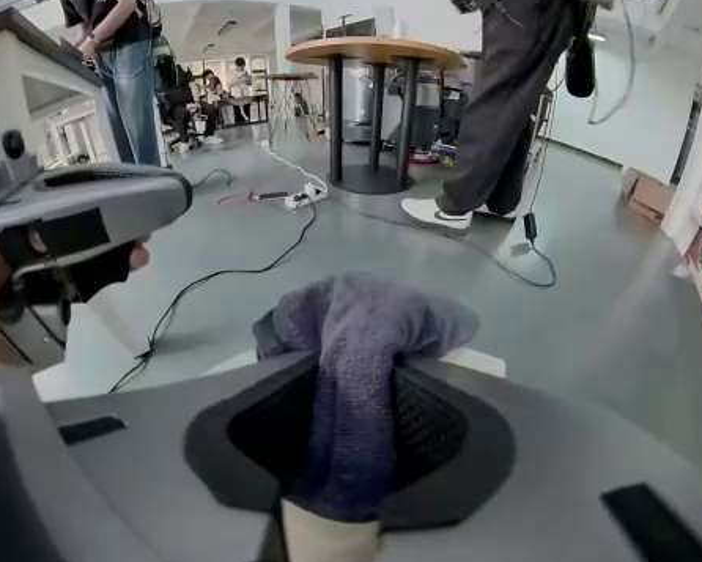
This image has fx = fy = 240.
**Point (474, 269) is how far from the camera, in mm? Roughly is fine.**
about 784 millimeters

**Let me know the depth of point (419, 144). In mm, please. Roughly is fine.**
about 1589 millimeters

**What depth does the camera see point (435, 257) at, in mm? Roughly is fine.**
about 837 millimeters

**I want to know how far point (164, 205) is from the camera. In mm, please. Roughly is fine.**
about 101 millimeters

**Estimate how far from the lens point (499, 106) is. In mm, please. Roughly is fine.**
about 584 millimeters

